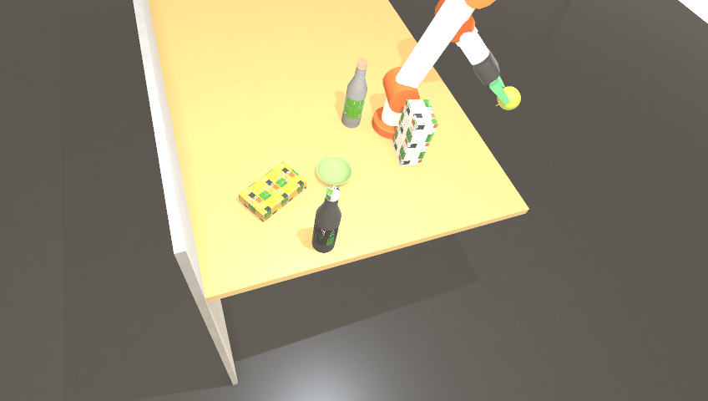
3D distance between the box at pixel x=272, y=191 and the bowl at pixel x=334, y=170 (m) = 0.20
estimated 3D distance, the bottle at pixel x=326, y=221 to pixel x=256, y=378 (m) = 1.11
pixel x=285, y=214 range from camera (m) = 1.11
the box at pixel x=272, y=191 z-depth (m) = 1.10
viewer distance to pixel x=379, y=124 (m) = 1.30
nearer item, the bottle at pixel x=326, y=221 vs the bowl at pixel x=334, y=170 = bottle
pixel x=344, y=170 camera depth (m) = 1.21
